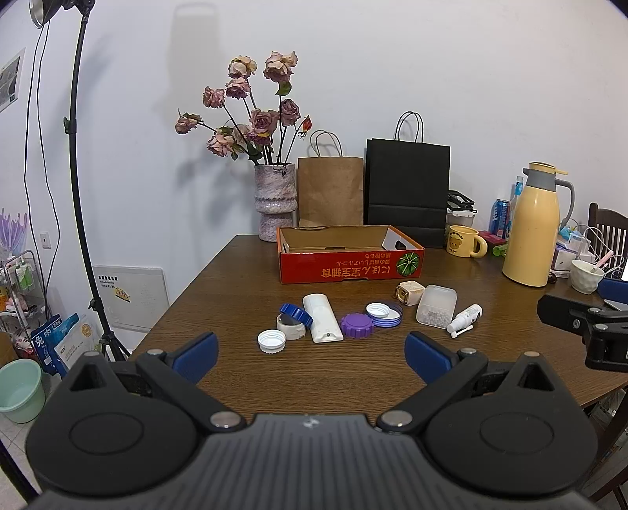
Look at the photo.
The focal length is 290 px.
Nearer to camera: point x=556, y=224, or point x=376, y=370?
point x=376, y=370
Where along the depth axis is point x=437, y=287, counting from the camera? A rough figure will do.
20 inches
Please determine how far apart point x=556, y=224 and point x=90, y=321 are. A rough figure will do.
77 inches
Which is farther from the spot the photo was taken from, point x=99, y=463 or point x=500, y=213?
point x=500, y=213
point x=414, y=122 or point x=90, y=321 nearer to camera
point x=414, y=122
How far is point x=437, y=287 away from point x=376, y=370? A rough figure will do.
9 inches
